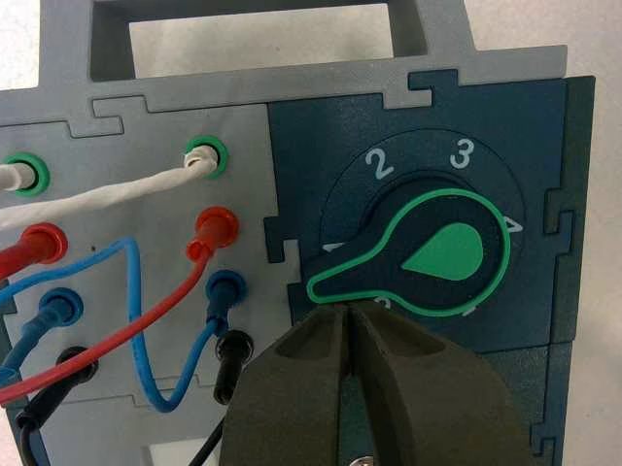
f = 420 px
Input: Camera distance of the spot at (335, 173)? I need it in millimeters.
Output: 144
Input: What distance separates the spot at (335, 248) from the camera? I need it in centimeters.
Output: 15
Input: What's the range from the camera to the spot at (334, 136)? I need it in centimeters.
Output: 14
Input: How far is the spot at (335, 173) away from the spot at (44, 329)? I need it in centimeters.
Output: 11
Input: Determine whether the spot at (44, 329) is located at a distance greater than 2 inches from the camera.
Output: yes
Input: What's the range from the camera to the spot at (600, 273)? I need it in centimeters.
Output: 26
